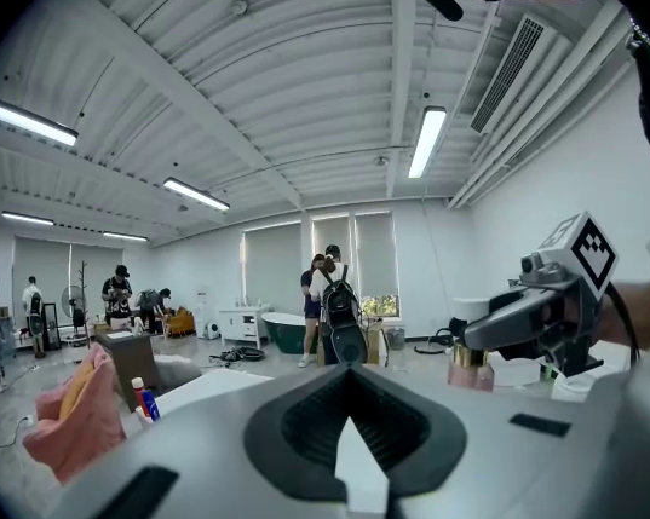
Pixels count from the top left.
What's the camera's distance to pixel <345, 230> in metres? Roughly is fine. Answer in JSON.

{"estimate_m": 3.6}

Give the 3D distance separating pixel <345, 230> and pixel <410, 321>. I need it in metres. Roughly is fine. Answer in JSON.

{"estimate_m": 2.1}

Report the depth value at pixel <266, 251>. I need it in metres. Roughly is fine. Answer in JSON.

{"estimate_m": 4.0}

